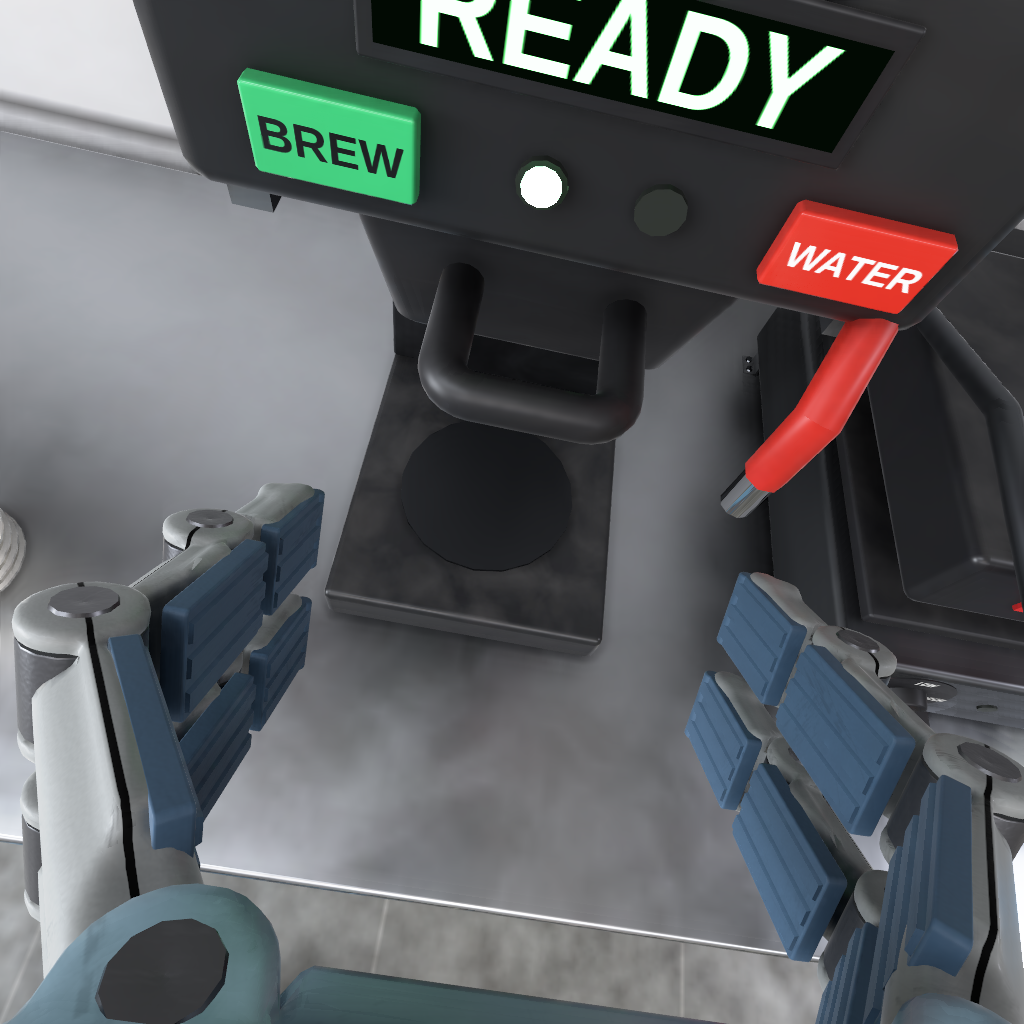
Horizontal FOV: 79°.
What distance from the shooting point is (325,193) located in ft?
0.537

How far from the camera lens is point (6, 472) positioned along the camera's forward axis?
496mm

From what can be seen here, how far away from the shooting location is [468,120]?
142mm

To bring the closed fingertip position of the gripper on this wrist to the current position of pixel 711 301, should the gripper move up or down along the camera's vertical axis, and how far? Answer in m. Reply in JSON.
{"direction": "up", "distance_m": 0.105}

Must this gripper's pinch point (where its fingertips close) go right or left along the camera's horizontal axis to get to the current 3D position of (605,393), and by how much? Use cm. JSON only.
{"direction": "right", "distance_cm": 2.9}

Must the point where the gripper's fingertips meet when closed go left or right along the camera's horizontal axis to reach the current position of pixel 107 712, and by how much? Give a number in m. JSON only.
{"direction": "left", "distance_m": 0.044}

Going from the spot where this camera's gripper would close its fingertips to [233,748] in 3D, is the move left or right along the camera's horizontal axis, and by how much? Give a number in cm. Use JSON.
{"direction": "left", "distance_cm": 5.3}

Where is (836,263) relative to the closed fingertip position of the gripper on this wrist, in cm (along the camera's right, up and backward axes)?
(7.9, 9.1, -0.9)

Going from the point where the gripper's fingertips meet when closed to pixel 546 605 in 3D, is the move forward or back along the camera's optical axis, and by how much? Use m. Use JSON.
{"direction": "forward", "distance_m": 0.324}

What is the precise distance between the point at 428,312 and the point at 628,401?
0.105 meters

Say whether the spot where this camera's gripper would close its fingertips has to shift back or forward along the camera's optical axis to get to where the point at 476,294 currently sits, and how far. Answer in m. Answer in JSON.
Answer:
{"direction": "forward", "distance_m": 0.069}

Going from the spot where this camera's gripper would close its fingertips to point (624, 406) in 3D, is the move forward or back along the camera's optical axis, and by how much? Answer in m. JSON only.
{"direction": "forward", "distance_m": 0.053}

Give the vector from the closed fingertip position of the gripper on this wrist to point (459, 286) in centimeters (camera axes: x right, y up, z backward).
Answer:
(-1.9, 10.6, -6.5)

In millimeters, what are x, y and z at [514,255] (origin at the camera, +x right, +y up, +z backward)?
(1, 90, -218)

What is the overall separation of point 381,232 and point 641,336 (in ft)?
0.321

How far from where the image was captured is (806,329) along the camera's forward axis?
1.866 ft

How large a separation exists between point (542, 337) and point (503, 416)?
0.083 meters

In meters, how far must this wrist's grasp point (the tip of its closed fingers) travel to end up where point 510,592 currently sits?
0.326

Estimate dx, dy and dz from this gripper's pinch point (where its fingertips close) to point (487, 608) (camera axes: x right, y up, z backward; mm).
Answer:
(-19, -42, -316)

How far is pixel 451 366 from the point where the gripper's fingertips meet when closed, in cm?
9.2
